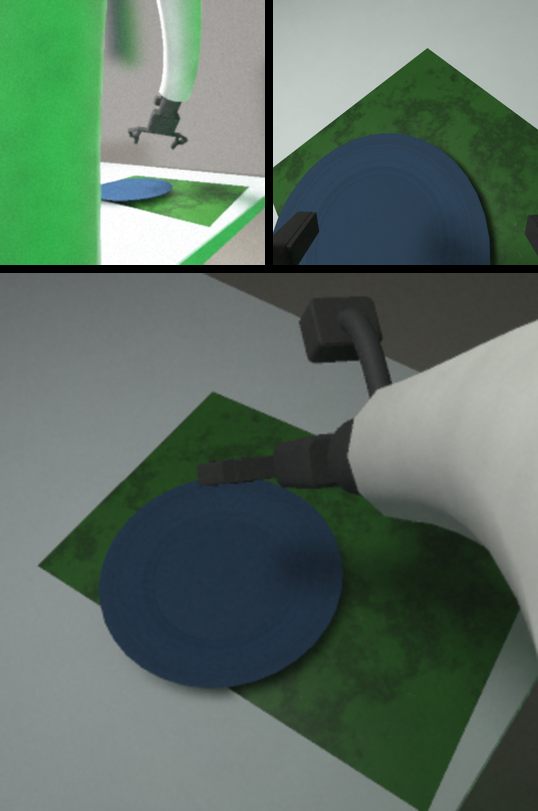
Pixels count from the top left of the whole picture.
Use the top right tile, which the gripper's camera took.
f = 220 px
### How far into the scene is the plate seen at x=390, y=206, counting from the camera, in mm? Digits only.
245

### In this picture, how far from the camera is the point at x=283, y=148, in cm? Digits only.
33

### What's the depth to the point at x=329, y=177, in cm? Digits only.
27

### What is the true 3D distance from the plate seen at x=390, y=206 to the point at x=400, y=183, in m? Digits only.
0.03

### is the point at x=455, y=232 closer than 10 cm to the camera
nope

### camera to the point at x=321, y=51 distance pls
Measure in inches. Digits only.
16

